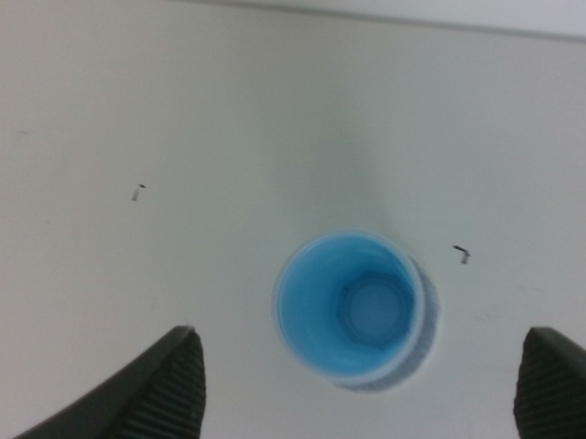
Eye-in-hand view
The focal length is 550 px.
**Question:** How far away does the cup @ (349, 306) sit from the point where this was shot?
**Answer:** 0.340 metres

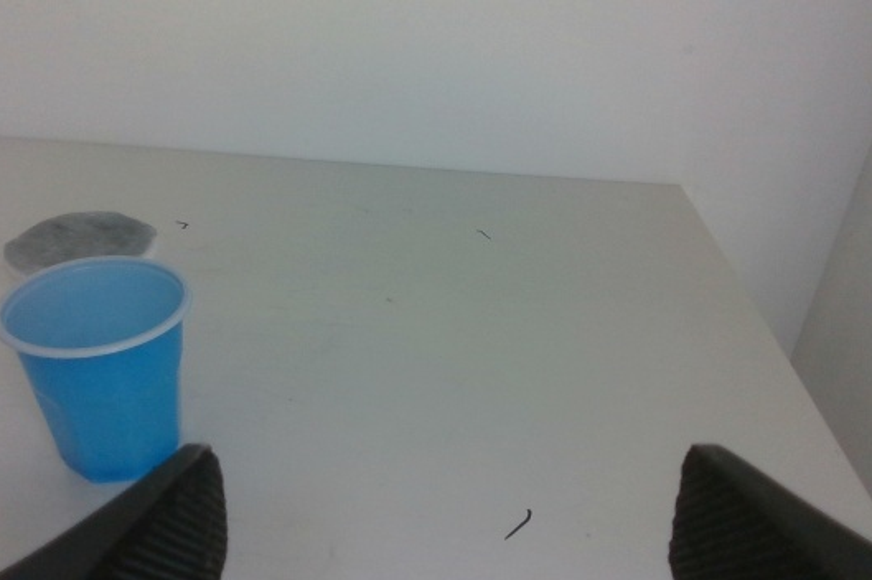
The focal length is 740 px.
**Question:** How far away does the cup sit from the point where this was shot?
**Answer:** 0.272 metres

